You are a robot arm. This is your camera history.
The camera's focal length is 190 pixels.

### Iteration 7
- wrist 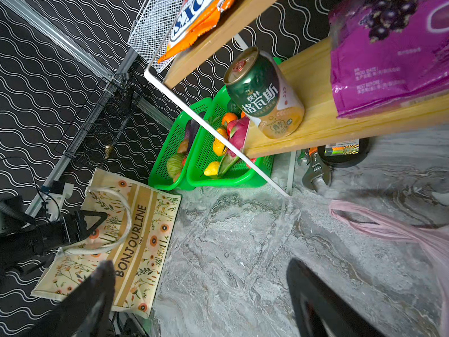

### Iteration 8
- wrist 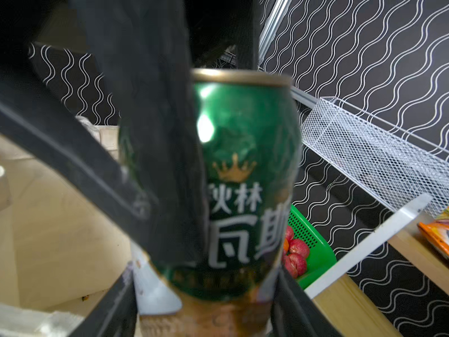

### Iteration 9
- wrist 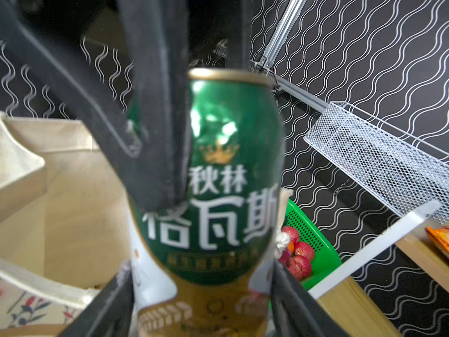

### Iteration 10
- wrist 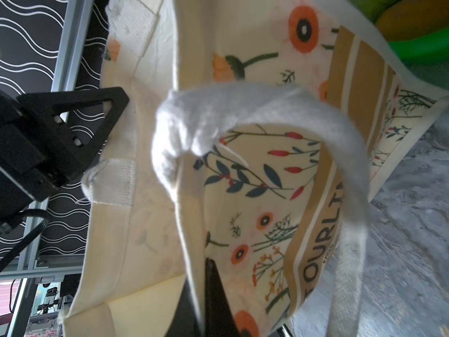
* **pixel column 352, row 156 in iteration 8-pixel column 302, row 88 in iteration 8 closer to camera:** pixel column 352, row 156 in iteration 8
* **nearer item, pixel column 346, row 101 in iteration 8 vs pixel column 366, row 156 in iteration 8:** pixel column 366, row 156 in iteration 8
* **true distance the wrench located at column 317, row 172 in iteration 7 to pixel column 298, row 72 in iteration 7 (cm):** 18.3
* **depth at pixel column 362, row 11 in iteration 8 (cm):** 55.5
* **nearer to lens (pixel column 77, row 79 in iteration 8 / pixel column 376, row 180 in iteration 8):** pixel column 376, row 180 in iteration 8
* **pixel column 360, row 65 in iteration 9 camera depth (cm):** 58.3
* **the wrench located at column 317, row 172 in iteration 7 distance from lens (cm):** 40.3
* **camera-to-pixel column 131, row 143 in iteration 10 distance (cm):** 18.1
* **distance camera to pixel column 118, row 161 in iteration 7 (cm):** 77.4
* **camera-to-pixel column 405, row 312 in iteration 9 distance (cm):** 49.6
